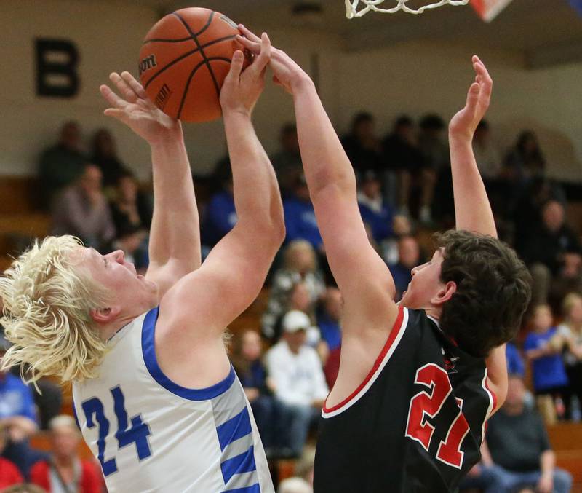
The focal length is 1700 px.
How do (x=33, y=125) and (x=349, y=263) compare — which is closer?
(x=349, y=263)

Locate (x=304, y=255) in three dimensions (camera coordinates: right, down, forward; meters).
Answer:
(0.12, 0.08, 15.60)

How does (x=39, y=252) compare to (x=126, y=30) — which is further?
(x=126, y=30)

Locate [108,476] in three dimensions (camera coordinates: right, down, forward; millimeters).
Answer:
(-500, 631, 4677)

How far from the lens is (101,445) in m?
4.68

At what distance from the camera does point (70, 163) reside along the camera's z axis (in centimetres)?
1777

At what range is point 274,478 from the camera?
12.9 m

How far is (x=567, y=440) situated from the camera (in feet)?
54.4

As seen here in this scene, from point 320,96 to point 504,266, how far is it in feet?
60.4

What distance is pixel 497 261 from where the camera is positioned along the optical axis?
4443 mm

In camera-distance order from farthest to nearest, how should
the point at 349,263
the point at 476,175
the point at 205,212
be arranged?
the point at 205,212 → the point at 476,175 → the point at 349,263

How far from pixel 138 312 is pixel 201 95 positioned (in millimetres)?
792

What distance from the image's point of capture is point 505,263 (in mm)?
4457

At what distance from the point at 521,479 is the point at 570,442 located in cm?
303

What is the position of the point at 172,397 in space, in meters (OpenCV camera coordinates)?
(-0.31, 0.40, 4.47)

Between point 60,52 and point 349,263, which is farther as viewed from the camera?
point 60,52

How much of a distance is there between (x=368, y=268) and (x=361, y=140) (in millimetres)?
18100

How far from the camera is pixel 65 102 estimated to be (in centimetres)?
1943

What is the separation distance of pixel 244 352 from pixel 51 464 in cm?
273

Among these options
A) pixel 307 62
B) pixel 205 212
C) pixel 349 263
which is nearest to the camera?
pixel 349 263

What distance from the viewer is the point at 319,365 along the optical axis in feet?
45.0

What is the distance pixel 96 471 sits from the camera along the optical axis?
11114mm

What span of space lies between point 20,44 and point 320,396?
280 inches
